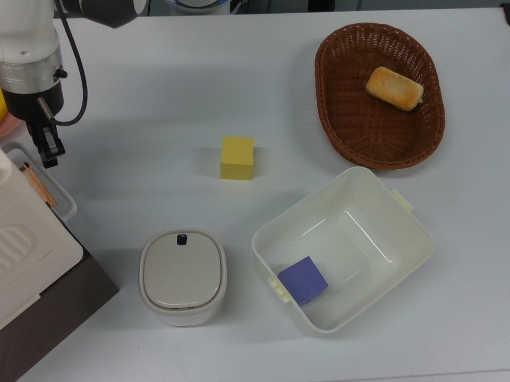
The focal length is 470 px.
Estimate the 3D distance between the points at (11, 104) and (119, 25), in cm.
17.3
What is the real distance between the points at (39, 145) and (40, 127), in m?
0.06
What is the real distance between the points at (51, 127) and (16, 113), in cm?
4.6
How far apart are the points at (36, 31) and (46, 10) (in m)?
0.03
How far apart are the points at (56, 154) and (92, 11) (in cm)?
20.2
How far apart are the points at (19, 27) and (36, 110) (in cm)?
13.0
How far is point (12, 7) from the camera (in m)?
0.49
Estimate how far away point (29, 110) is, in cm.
61.5
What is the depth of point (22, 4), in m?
0.49
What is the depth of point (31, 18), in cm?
51.2
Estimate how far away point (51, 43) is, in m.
0.56
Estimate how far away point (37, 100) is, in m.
0.61
